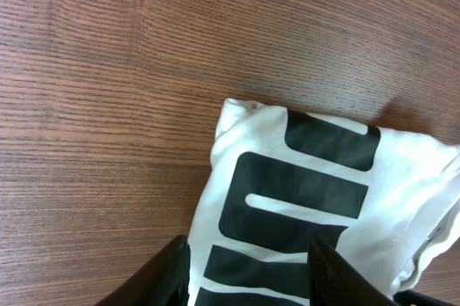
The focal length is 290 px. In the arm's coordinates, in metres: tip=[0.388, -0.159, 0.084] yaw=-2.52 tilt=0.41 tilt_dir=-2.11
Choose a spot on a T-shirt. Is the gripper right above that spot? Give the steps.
T-shirt: at (337, 179)
Spot straight below the gripper: (192, 159)
Offset right in the image ≈ 0.077 m
Offset up in the image ≈ -0.007 m
Image right, in the arm's axes = (cos(yaw), sin(yaw)) = (cos(-2.52), sin(-2.52)) = (-0.813, -0.582)
Image up, in the arm's axes = (-sin(yaw), cos(yaw)) = (0.582, -0.813)
Move = offset right * image right + offset up * image up = 0.077 * (-0.813, -0.582) + (-0.007) * (0.582, -0.813) = (-0.067, -0.039) m
Target = tip + move = (0.388, -0.159) + (-0.067, -0.039) = (0.321, -0.198) m
Length of the move = sqrt((-0.067)^2 + (-0.039)^2) = 0.078 m
Lined up (within 0.02 m)? 0.078 >= 0.02, so no
